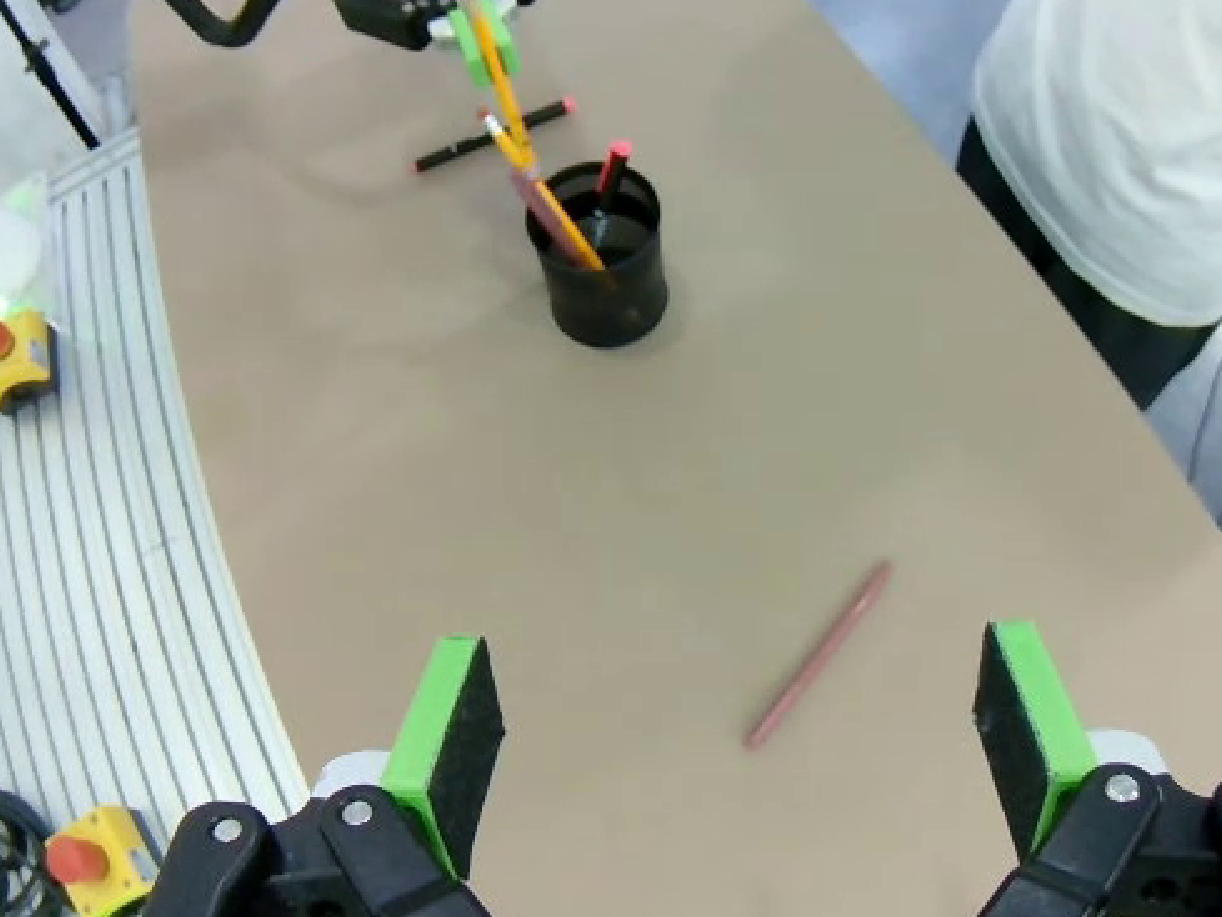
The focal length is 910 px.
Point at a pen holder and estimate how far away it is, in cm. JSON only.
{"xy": [613, 308], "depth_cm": 56.9}
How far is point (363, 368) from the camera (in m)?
0.602
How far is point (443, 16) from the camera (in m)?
0.424
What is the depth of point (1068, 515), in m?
0.562
